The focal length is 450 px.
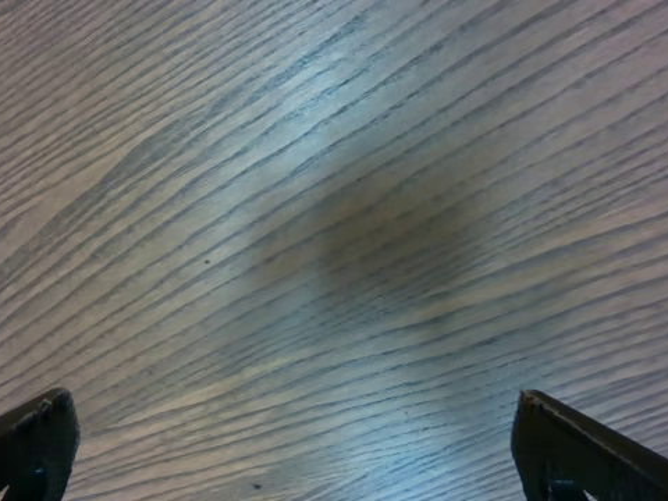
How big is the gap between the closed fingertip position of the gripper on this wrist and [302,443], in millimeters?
148

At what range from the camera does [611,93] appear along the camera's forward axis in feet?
0.61

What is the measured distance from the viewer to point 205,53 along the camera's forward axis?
19.1 centimetres

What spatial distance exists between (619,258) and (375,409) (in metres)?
0.13

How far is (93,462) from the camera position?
0.784 ft

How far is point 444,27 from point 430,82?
0.02 meters

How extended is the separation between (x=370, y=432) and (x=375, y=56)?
17.3cm

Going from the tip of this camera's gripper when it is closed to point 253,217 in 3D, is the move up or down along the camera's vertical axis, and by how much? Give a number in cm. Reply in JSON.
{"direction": "up", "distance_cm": 4.9}

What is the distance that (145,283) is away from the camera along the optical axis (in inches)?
8.47

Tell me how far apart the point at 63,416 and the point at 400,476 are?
18.5cm

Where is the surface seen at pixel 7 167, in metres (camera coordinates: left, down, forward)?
(0.161, -0.041, 0.207)

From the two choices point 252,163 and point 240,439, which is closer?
point 252,163

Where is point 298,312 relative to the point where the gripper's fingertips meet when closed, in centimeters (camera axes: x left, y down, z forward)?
(0.8, -0.5, 11.9)

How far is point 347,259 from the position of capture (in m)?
0.21

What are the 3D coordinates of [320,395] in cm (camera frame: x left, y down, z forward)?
(0.7, 7.1, 22.2)

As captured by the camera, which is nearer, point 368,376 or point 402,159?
point 402,159

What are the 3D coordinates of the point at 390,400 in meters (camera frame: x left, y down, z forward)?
(-0.026, 0.072, 0.220)

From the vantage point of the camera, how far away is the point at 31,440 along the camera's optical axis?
7.4 cm

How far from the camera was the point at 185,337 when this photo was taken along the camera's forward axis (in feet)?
0.72

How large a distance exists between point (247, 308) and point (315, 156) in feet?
0.26

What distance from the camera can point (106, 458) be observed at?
9.36 inches

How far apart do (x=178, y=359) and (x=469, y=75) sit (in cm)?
18.7

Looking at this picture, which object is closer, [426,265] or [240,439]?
[426,265]

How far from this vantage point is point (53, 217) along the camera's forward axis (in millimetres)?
211

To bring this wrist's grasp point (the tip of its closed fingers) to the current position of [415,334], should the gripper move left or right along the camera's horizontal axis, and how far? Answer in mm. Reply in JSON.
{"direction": "right", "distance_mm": 46}
